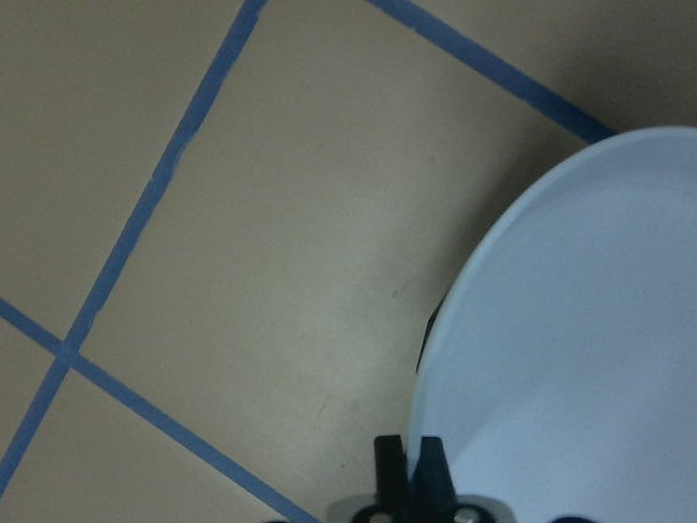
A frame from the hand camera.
- Depth check: which is nearer the camera, the point at (464, 78) or the point at (586, 404)? Answer in a sentence.
- Of the point at (464, 78) and the point at (586, 404), the shallower in depth is the point at (586, 404).
- Judging by depth only, is the point at (255, 516) nearer to the viewer than the point at (425, 121)? (yes/no)
- no
- Give me the range from the camera to the point at (376, 172). Answer in a sentence.
- Measured from the camera, the point at (376, 172) is 25.3 centimetres away.
- Is the point at (359, 143) nearer to the point the photo was taken from than the point at (98, 332)? (yes/no)
- yes
- What's the as-the-crow-flies distance from the point at (464, 78) to the point at (425, 121)? Answer in a sentence.
- The real-world distance between the point at (464, 78) and the point at (425, 121) is approximately 2.4 centimetres.
